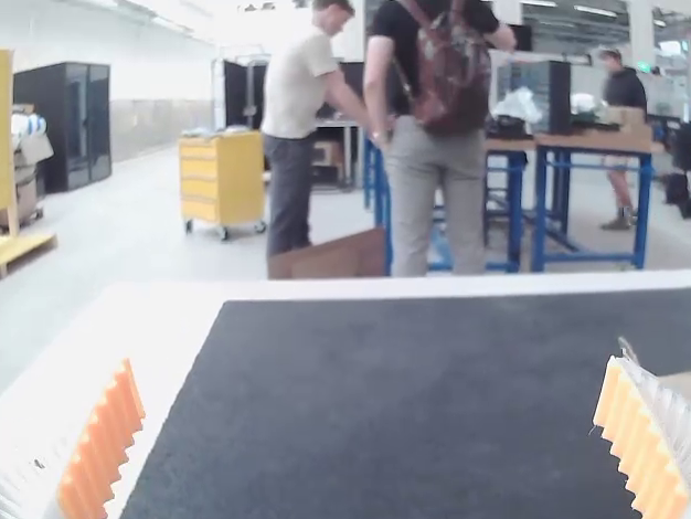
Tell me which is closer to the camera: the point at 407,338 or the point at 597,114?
the point at 407,338

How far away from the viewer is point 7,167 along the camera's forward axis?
15.322ft

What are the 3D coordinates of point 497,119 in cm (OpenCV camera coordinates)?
(82.3, -76.8, 317.8)

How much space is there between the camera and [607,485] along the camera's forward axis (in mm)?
463

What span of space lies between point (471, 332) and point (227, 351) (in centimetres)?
34.2

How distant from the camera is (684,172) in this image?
6602 mm

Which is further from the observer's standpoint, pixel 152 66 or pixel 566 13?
pixel 152 66

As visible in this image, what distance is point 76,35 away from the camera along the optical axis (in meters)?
7.465

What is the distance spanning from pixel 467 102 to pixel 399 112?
31.8cm

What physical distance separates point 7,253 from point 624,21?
27.198 feet

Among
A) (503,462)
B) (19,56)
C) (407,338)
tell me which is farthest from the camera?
(19,56)

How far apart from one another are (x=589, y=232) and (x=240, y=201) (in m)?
3.065

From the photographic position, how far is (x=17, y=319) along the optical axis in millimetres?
3193

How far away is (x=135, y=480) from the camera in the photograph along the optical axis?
48.9 centimetres

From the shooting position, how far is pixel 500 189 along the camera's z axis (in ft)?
18.532

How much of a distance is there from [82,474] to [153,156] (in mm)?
9768

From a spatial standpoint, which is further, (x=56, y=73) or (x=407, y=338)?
(x=56, y=73)

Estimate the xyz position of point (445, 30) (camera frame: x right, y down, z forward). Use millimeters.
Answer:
(387, -912, 2241)

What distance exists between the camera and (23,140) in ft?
17.786

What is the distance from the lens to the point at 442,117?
237.5 centimetres

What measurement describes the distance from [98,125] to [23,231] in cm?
275.2

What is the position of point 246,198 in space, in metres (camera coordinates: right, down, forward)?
(-0.890, -0.551, 5.405)

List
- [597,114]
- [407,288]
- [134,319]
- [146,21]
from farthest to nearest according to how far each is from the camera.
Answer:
[146,21]
[597,114]
[407,288]
[134,319]
